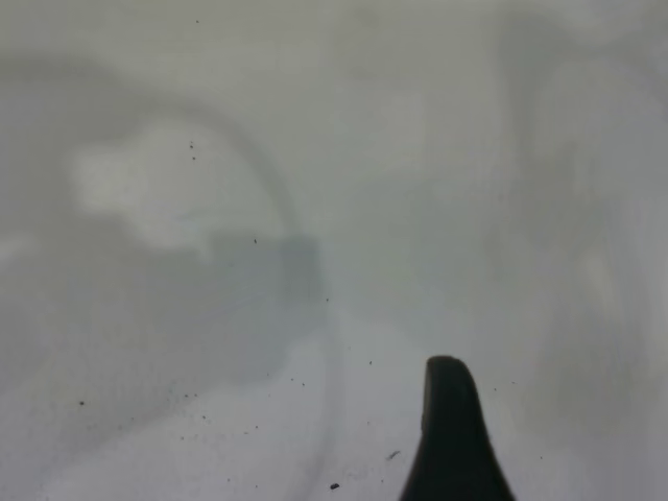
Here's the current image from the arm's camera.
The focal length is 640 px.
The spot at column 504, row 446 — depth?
Close to 305 millimetres.

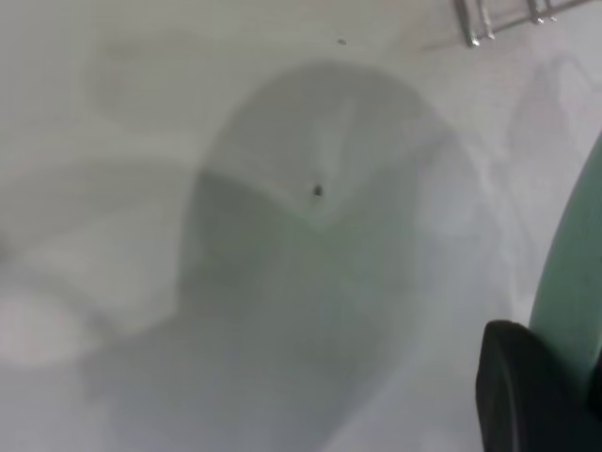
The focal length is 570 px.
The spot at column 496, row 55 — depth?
Close to 341 millimetres.

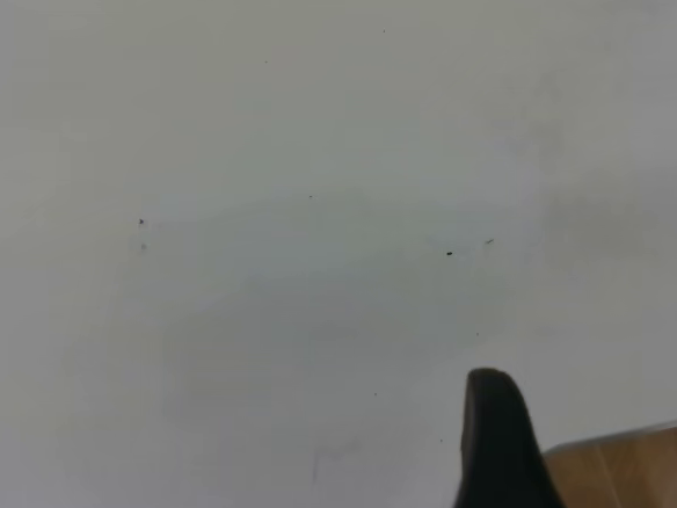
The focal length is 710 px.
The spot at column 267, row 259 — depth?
Close to 476 millimetres.

